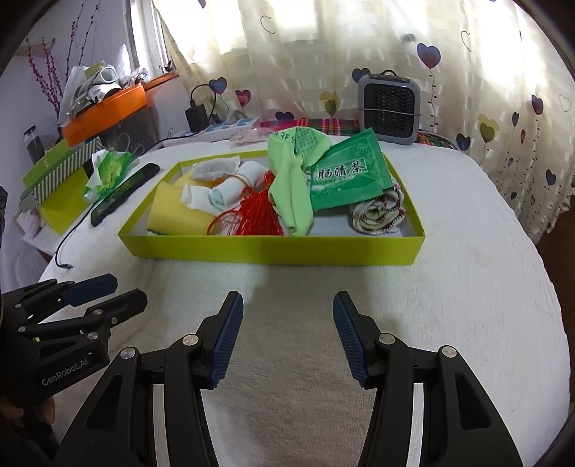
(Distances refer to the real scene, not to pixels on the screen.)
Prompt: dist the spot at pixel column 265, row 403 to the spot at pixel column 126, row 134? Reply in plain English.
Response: It comes to 27.6 in.

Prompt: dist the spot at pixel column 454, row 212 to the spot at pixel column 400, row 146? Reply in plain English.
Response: It comes to 7.3 in.

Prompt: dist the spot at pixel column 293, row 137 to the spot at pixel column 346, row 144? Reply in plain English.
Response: It comes to 2.2 in.

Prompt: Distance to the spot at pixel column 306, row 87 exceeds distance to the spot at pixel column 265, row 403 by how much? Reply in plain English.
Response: The spot at pixel column 306, row 87 sits 12.8 in further back.

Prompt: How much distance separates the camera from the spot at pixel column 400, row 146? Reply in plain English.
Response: About 12.9 in.

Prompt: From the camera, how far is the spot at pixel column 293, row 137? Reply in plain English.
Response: 8.2 in from the camera.

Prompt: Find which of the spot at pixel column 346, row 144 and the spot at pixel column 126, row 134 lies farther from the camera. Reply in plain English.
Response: The farther one is the spot at pixel column 126, row 134.

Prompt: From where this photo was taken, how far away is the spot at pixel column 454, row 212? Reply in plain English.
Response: I'd estimate 7.9 in.

